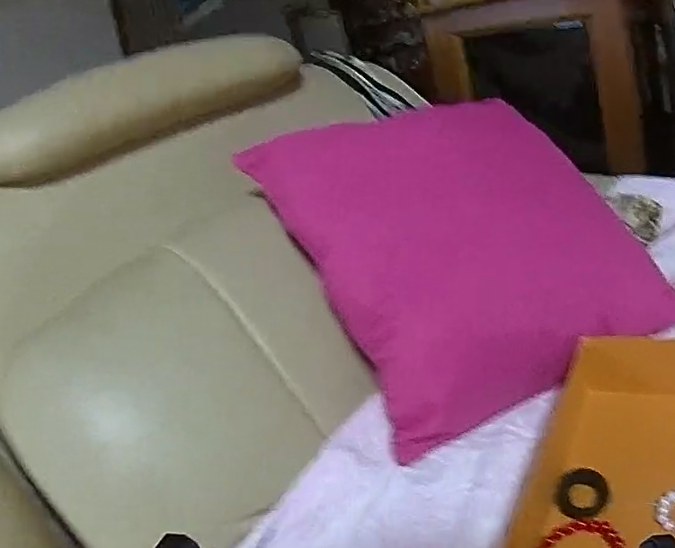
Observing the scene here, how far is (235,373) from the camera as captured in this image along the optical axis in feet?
1.652

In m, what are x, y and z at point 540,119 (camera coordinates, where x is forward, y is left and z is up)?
(1.027, -0.390, 0.322)

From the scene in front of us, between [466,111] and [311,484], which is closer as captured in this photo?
[311,484]

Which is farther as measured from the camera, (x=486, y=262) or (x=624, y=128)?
(x=624, y=128)

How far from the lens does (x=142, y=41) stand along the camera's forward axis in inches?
159.46

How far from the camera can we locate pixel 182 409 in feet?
1.556

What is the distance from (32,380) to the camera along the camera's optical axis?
1.504 ft

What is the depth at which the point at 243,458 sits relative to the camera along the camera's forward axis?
0.474 m

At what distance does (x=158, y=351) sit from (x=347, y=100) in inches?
23.21

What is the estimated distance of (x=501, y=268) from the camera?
50.7 cm

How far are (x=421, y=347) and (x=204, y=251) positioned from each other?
0.806 feet

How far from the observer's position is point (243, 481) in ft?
1.530

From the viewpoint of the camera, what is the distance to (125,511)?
1.432 feet

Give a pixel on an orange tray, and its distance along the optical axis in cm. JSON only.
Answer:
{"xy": [668, 373], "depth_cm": 42.2}

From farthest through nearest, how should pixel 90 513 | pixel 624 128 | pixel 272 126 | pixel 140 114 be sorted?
pixel 624 128
pixel 272 126
pixel 140 114
pixel 90 513

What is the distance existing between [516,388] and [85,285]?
17.85 inches

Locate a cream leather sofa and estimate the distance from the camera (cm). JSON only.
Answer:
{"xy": [102, 328], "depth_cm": 49.1}

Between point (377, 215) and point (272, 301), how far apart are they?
0.437 ft

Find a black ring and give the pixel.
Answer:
(582, 491)

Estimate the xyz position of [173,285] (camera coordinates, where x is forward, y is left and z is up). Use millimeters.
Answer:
(530, 161, -7)

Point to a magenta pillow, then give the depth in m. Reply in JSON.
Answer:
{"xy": [461, 256], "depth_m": 0.509}
